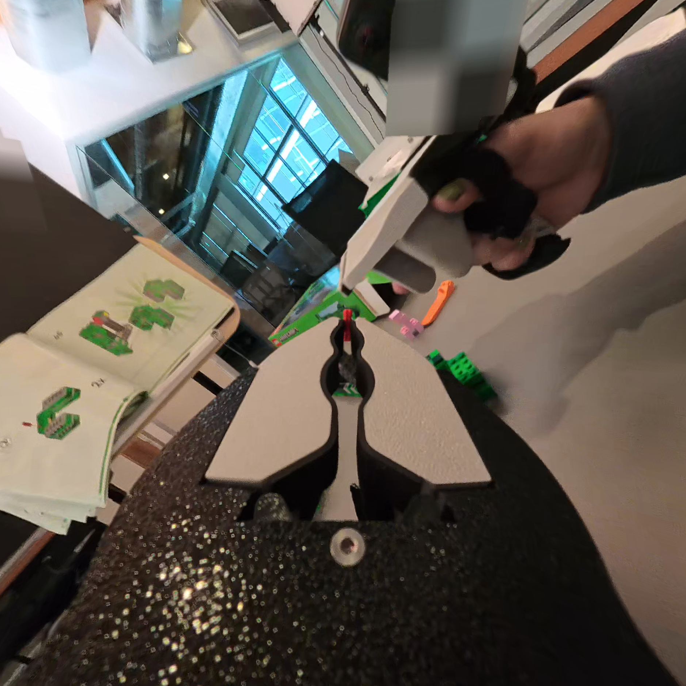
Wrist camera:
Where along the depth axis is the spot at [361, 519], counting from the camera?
It's about 23 centimeters away.
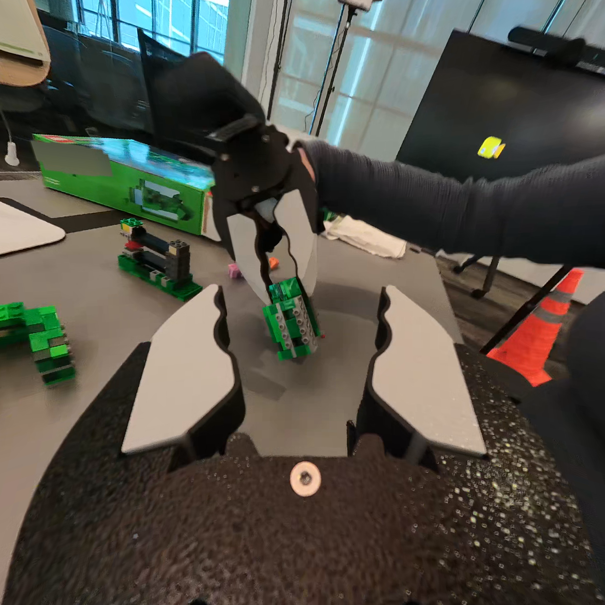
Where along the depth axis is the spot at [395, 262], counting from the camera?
It's about 64 centimeters away.
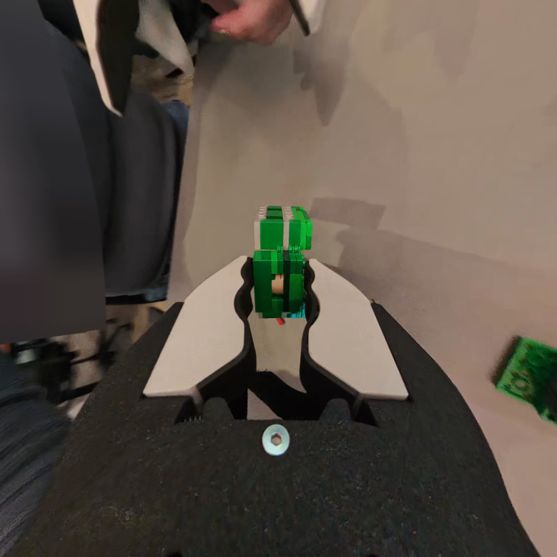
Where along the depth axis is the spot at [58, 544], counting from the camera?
It's about 4 centimeters away.
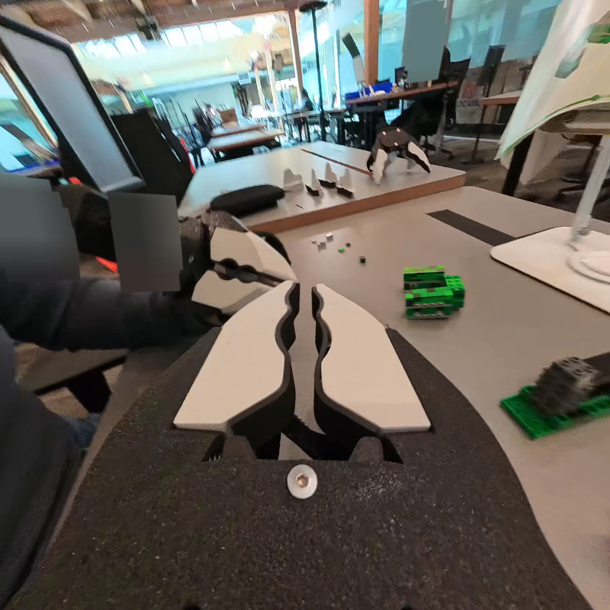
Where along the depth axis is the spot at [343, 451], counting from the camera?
It's about 21 centimeters away.
